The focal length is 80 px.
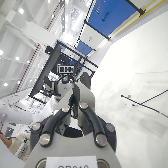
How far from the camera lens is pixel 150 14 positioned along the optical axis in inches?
43.63

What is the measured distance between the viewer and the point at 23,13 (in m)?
2.026

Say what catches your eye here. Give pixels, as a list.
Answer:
- clear sheet (151, 83)

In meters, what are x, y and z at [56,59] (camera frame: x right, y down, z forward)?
(-0.365, -0.319, 0.985)

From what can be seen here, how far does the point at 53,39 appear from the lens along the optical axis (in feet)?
8.219

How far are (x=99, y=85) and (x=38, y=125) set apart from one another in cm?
41.4

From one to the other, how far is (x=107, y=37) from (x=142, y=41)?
2.008 m

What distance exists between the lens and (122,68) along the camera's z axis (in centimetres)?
35.7

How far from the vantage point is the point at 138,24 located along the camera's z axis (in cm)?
125.6

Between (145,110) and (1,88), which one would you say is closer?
(145,110)

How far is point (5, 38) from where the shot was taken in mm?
1993

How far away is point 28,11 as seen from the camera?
2.147 meters

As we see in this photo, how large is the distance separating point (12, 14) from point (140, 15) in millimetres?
2898

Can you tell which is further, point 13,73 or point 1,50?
point 13,73

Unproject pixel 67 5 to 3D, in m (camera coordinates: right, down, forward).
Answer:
(-0.716, -3.593, 3.264)

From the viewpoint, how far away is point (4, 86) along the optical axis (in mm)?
2868

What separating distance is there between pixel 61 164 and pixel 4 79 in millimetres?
4122

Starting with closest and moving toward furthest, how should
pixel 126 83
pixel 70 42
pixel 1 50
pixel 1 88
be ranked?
pixel 126 83
pixel 1 50
pixel 1 88
pixel 70 42
